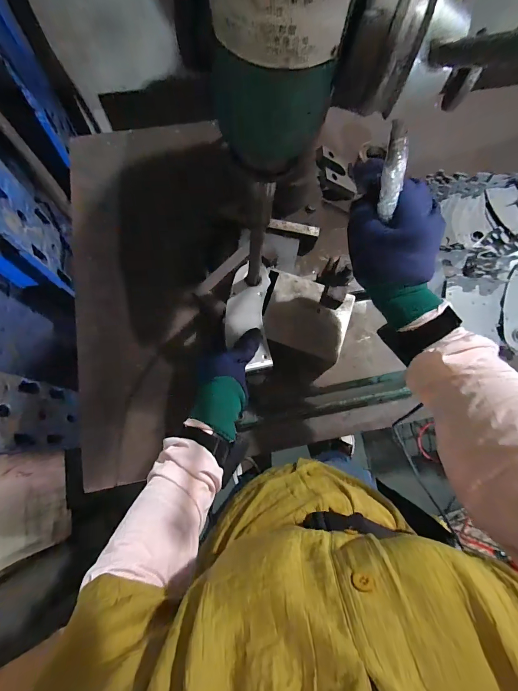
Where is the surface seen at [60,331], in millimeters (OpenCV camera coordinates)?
(-629, -48, 1007)

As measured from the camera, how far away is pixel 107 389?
591 mm

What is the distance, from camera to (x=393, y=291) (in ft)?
1.106

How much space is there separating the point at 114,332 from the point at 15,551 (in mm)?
672

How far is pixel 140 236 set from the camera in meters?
0.661

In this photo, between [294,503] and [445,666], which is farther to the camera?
[294,503]

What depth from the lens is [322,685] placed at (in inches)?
6.65

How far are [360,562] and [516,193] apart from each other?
842mm

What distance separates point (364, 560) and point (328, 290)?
35.7 centimetres

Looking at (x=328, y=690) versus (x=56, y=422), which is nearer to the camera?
(x=328, y=690)

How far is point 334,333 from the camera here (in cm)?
50.1

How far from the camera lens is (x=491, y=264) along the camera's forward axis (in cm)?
63.6

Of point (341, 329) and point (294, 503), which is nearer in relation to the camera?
point (294, 503)

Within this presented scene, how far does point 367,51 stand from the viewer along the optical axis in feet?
0.635

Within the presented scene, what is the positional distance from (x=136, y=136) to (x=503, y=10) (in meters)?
1.256

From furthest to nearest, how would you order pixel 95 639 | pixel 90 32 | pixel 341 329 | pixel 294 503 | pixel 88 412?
pixel 90 32, pixel 88 412, pixel 341 329, pixel 294 503, pixel 95 639

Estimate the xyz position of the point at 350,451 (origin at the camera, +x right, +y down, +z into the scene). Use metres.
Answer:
(0.340, 0.391, 1.238)

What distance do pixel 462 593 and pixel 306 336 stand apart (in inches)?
13.59

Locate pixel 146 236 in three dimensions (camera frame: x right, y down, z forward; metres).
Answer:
(-0.236, -0.230, 0.661)

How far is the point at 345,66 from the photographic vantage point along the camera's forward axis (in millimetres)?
202

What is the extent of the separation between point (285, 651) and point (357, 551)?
83 millimetres

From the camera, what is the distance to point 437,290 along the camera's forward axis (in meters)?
0.656

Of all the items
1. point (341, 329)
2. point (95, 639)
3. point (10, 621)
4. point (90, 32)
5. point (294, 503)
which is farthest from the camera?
point (10, 621)
